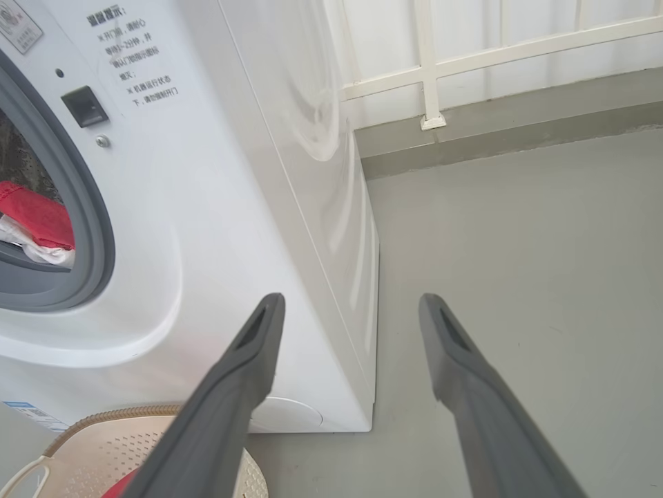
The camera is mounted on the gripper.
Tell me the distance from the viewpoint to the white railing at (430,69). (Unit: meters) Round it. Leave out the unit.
1.01
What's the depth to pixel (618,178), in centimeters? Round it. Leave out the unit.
73
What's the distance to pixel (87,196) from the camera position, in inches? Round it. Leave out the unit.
10
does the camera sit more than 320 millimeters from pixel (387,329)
yep
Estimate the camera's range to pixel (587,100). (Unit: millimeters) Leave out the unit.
916
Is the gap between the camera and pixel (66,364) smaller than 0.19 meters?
nope
